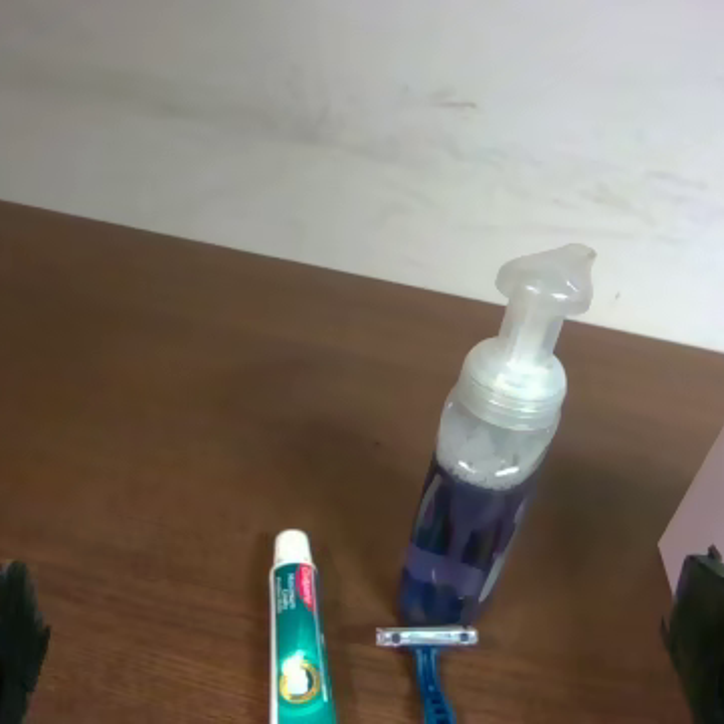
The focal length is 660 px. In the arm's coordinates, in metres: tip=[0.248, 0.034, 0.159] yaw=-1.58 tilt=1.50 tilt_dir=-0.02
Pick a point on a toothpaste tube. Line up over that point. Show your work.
Toothpaste tube: at (300, 666)
Where the gripper would land: below the image
Error right in the image ~ 0.001 m
Error up in the image ~ 0.094 m
Image right, in the arm's axes = (cos(yaw), sin(yaw)) = (cos(-1.58), sin(-1.58)) = (-0.009, -1.000)
Image up, in the arm's axes = (-sin(yaw), cos(yaw)) = (1.000, -0.009)
Move = error right * image right + error up * image up = 0.001 * (-0.009, -1.000) + 0.094 * (1.000, -0.009) = (0.094, -0.002) m
New position = tip + move = (0.248, 0.034) + (0.094, -0.002) = (0.342, 0.032) m
Distance to move = sqrt(0.094**2 + (-0.002)**2) = 0.094 m
Already lined up (within 0.02 m)? 0.094 >= 0.02, so no
